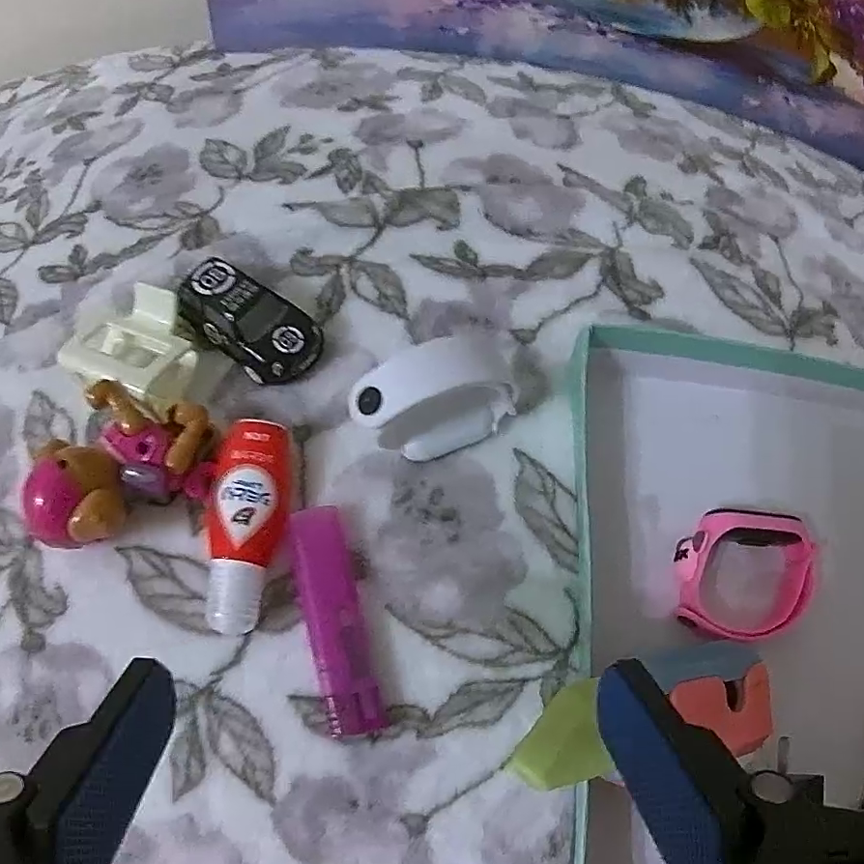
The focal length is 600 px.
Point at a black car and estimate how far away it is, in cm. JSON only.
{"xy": [250, 316], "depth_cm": 22.6}
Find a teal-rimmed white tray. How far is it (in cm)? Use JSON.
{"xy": [584, 461], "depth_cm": 19.2}
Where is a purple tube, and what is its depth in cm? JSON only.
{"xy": [337, 620], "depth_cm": 19.8}
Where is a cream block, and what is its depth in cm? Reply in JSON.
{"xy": [134, 350], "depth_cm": 22.0}
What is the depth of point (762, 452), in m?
0.222
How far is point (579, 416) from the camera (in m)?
0.204
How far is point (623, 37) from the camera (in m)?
0.292
